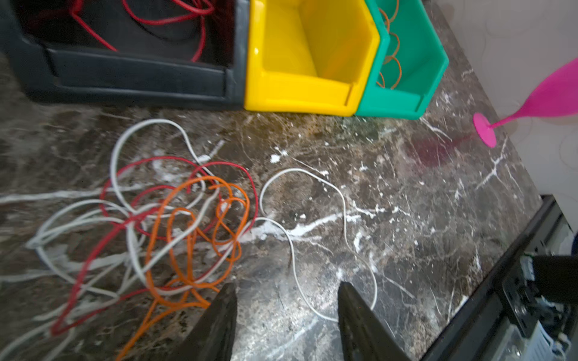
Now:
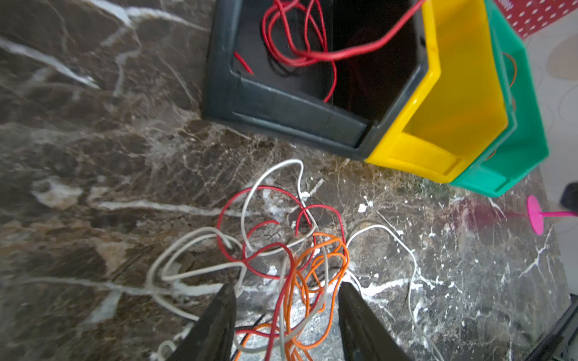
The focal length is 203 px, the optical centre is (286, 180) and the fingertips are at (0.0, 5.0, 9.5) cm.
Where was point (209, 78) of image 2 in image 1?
[9, 55]
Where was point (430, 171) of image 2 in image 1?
[327, 105]
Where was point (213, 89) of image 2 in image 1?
[22, 66]
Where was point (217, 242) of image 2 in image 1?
[106, 217]
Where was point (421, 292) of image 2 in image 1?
[359, 222]
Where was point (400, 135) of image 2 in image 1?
[264, 74]
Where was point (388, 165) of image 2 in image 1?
[276, 108]
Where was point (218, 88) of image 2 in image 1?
[29, 65]
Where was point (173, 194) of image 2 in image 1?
[46, 184]
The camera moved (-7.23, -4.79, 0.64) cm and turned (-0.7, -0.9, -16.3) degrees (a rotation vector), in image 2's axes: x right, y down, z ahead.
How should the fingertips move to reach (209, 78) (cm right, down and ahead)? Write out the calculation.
Match in image 1: (9, 55)
Lens distortion: small
Without the rotation = (9, 55) rotated by (0.7, 0.9, 16.3) degrees = (61, -18)
Disparity in x = 61 - 209 = -148 px
Pixels from centre = 61 - 286 = -225 px
Depth = (focal length · move right - pixels from centre · move ahead) / disparity = (203 · (-7.23) - (-225) · 0.64) / (-148) = (-1467.69 - (-144)) / (-148) = -1323.69 / (-148) = 8.9 cm
Right of the camera ≈ -3.4 cm
Down from the camera ≈ -4.2 cm
Offset = (right, down, depth) - fingertips = (-3.4, -4.2, 8.9) - (0.0, 5.0, 9.5) = (-3.4, -9.2, -0.6) cm
Between the fingers? no
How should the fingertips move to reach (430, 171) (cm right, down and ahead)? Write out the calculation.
Match in image 1: (327, 105)
Lens distortion: small
Without the rotation = (327, 105) rotated by (0.7, 0.9, 16.3) degrees = (350, 117)
Disparity in x = 350 - 430 = -80 px
Pixels from centre = 350 - 286 = 64 px
Depth = (focal length · move right - pixels from centre · move ahead) / disparity = (203 · (-7.23) - 64 · 0.64) / (-80) = (-1467.69 - 40.96) / (-80) = -1508.65 / (-80) = 18.9 cm
Right of the camera = (x - centre x) · depth / focal length = (430 - 286) · 18.9 / 203 = 13.4 cm
Down from the camera = (y - centre y) · depth / focal length = (171 - 180) · 18.9 / 203 = -0.8 cm
Offset = (right, down, depth) - fingertips = (13.4, -0.8, 18.9) - (0.0, 5.0, 9.5) = (13.4, -5.8, 9.4) cm
Between the fingers? no
